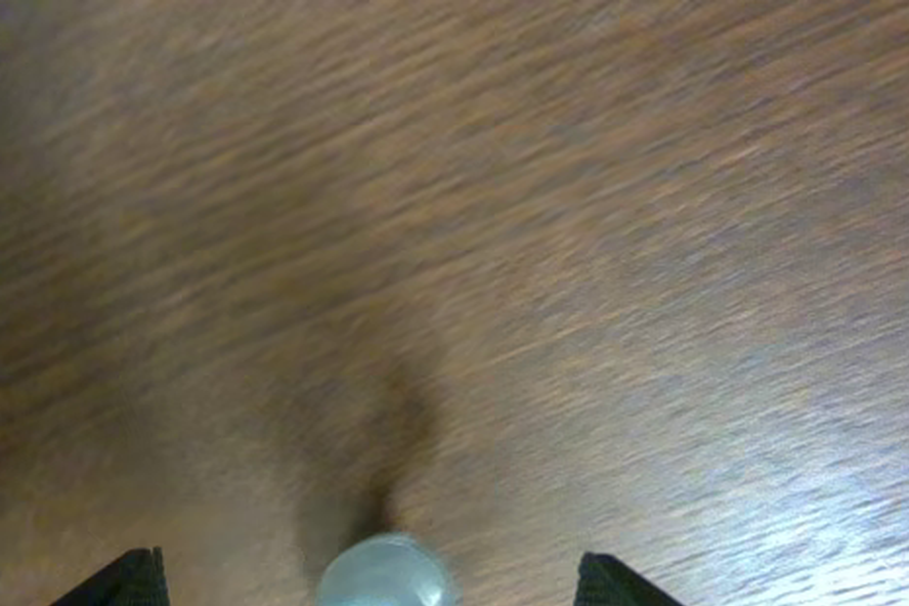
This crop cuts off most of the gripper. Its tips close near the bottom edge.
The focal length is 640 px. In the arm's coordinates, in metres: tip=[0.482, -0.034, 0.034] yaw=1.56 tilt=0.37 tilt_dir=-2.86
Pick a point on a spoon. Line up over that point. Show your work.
Spoon: pixel (389, 597)
Going straight down, the gripper lands at: (385, 500)
Offset right in the picture ≈ 0.002 m
Offset up in the picture ≈ -0.015 m
Picture right, in the arm's axes = (cos(yaw), sin(yaw)) = (cos(1.56), sin(1.56)) = (0.011, 1.000)
Picture up, in the arm's axes = (-sin(yaw), cos(yaw)) = (-1.000, 0.011)
Move = offset right × picture right + offset up × picture up = 0.002 × (0.011, 1.000) + (-0.015) × (-1.000, 0.011) = (0.015, 0.002) m
Target = tip + move = (0.482, -0.034) + (0.015, 0.002) = (0.497, -0.032) m
Length of the move = √(0.015² + 0.002²) = 0.015 m
Lined up already (within 0.02 m)? 0.015 < 0.02, so yes
